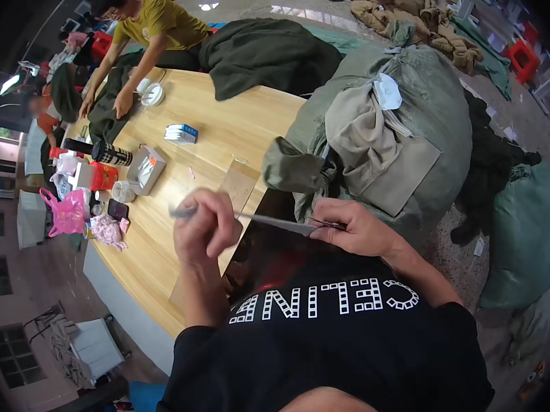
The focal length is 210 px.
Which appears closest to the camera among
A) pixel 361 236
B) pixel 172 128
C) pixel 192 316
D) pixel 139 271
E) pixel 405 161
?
pixel 361 236

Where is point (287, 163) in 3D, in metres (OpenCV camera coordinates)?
(0.017, -0.056, 0.279)

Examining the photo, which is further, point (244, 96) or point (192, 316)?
point (244, 96)

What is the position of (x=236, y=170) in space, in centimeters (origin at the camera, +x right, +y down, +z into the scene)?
(-11.6, -10.8, 62.9)

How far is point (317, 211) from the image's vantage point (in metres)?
0.28

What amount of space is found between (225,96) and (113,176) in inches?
24.57

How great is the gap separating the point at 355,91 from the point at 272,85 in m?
0.37

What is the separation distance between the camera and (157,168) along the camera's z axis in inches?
27.89

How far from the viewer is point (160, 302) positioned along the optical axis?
69.5cm

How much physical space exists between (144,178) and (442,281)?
930 millimetres

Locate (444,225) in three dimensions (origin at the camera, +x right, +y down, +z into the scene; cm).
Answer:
(107.7, 12.0, 103.1)

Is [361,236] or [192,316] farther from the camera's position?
[192,316]

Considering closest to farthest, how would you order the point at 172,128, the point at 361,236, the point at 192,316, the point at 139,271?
the point at 361,236
the point at 192,316
the point at 172,128
the point at 139,271

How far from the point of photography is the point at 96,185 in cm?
67.9

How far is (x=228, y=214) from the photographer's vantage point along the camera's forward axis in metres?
0.20

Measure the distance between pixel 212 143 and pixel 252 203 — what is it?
24.1 cm

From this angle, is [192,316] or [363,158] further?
[363,158]

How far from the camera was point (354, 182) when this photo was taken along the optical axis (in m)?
0.39

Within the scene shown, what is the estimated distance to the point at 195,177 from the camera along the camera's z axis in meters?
0.66

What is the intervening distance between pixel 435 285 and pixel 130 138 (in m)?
1.12

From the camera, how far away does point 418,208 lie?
362mm

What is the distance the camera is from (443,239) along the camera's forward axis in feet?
3.37

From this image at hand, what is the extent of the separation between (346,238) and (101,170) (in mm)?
941
